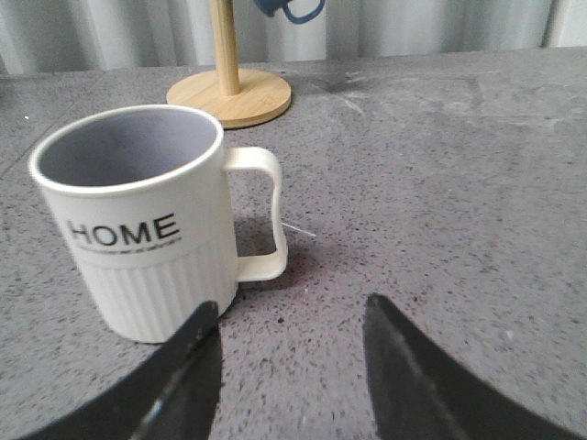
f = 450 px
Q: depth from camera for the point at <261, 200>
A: 0.33 metres.
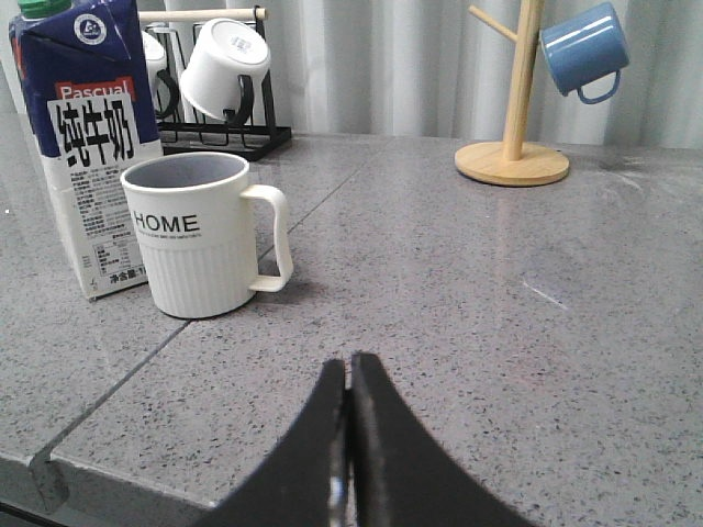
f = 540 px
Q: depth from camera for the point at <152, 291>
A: 0.38 metres.
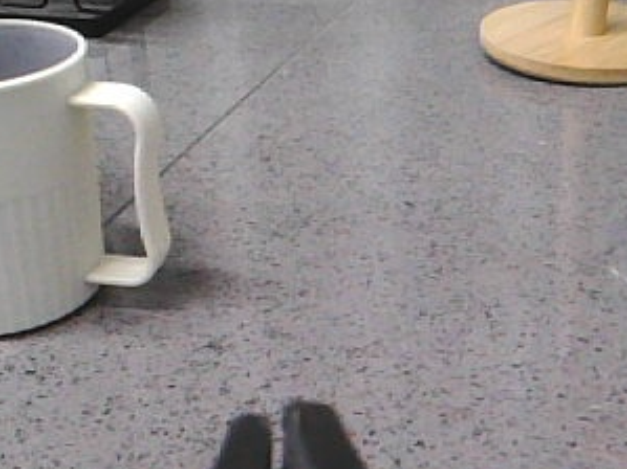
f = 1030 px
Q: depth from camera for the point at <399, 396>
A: 0.34 metres.
